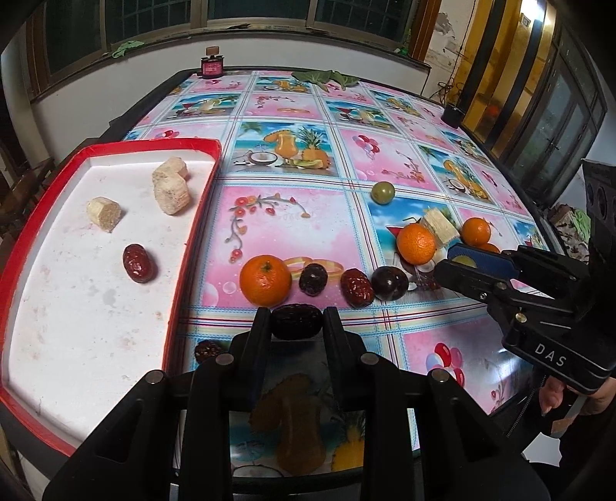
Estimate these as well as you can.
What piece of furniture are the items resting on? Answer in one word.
Table
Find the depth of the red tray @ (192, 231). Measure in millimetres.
153
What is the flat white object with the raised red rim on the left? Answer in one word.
Tray
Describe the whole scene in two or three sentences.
A table covered with a colorful, fruit-patterned cloth holds small orange citrus fruits, dark wrinkled dates, a small green fruit and pale chunks. On the left is a white tray with a red rim, holding a few pale chunks and a reddish-brown date. Black gripper jaws reach in from the bottom, and a hand holds another black gripper device on the right.
